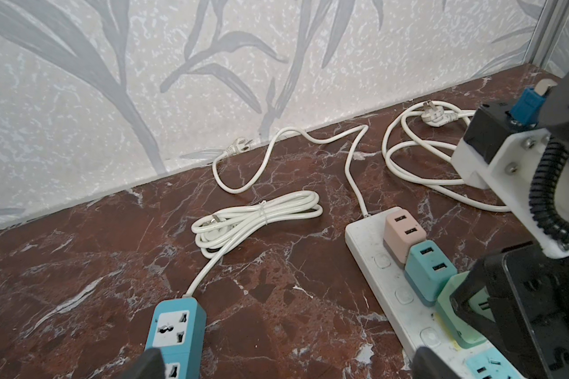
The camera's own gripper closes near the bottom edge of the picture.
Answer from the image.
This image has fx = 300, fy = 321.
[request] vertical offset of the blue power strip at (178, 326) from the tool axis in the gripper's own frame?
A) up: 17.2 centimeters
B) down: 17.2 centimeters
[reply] B
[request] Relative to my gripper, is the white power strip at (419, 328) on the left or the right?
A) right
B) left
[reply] A
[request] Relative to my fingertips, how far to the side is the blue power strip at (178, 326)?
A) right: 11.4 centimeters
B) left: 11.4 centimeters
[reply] B
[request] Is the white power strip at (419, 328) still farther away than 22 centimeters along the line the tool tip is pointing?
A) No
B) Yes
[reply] A
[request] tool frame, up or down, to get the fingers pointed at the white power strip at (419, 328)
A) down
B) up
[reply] A
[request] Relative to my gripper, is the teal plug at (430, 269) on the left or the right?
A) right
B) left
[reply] A
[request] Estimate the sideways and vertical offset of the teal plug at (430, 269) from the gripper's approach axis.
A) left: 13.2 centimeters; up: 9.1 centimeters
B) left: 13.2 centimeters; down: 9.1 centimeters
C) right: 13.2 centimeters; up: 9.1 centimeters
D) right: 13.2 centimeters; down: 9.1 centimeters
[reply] D
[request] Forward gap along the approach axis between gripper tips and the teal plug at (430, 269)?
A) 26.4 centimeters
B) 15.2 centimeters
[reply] B
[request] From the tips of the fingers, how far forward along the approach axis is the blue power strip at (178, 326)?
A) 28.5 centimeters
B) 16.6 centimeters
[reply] B
